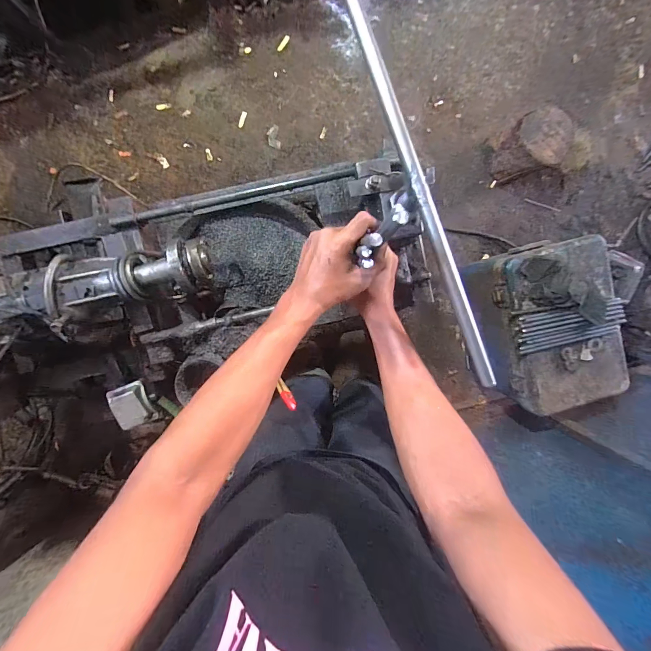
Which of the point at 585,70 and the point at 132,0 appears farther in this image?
the point at 585,70

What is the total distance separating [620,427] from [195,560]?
133.5 cm

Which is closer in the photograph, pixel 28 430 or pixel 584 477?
pixel 584 477

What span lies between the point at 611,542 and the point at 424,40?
1.637 metres

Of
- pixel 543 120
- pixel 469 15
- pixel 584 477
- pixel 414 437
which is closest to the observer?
pixel 414 437

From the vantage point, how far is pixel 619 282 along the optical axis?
143.7 cm

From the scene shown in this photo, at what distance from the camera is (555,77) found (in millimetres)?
1312

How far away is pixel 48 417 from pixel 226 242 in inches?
40.51

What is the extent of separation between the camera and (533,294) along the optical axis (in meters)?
0.973

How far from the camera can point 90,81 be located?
114.4 centimetres

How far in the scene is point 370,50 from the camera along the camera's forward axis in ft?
1.208

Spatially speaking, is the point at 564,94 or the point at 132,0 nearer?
the point at 132,0

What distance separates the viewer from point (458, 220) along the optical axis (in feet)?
4.449

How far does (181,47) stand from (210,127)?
0.966 ft

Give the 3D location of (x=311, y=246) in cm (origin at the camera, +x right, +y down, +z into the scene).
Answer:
(-1.7, -9.6, 39.2)

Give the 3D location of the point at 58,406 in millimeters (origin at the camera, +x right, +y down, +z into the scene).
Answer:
(-1079, 325, 1327)

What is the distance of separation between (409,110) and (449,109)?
0.156m

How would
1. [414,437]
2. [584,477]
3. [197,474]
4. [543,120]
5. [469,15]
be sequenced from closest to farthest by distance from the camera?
[197,474] → [414,437] → [584,477] → [543,120] → [469,15]

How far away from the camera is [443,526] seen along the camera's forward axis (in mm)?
315

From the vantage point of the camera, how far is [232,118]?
120.6cm

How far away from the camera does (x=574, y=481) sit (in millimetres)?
902

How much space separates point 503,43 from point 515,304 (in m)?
1.077

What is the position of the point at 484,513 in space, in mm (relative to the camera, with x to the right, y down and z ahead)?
(142, 169, 305)
